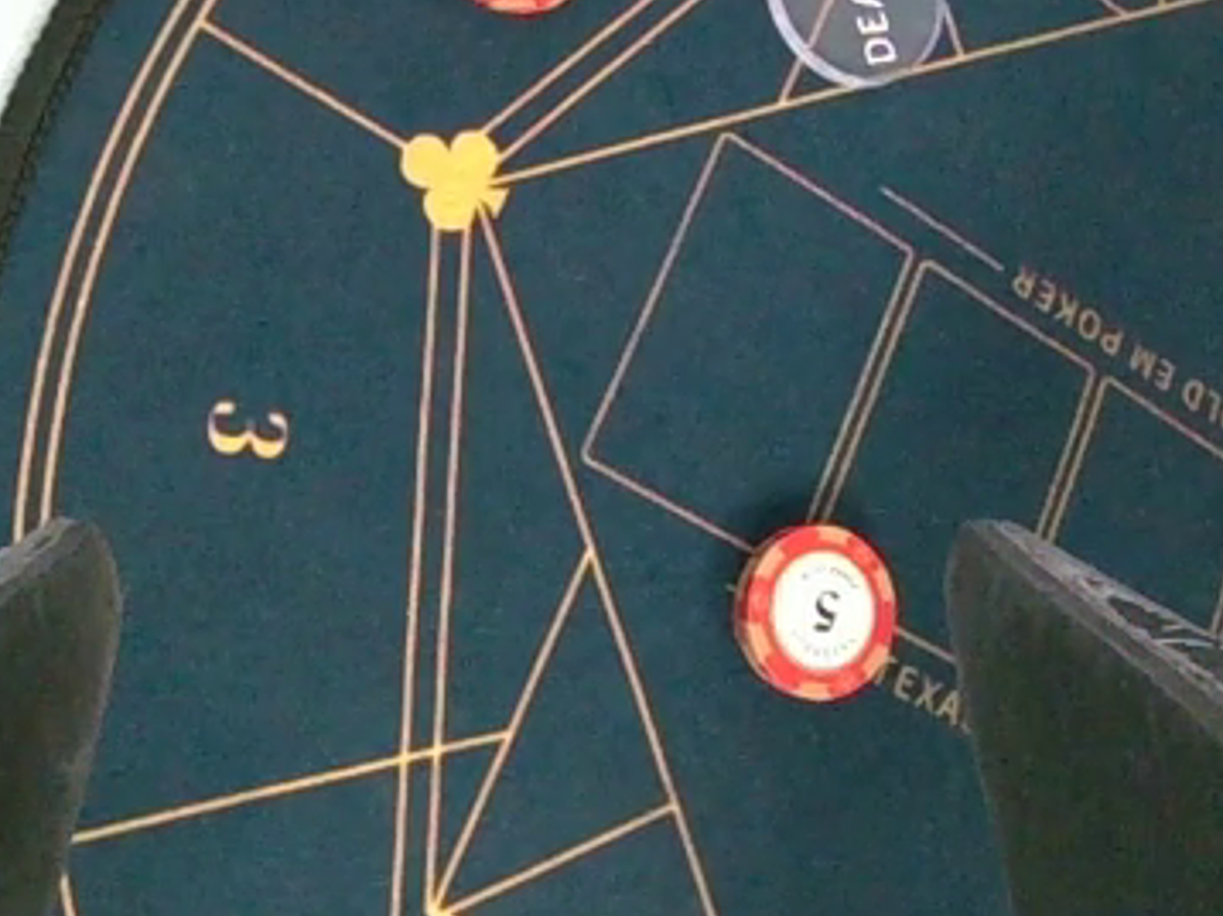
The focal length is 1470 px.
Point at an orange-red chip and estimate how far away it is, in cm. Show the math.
Location: (814, 620)
Endpoints: (816, 524), (816, 698)
Apparent size = 698 - 524 = 174 px
Physical size ≈ 4.0 cm
Distance = focal length × physical size / apparent size = 1470 × 4.0 / 174 = 33.8 cm
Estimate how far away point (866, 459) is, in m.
0.36
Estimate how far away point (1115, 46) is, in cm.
40.5
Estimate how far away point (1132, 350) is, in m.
0.40
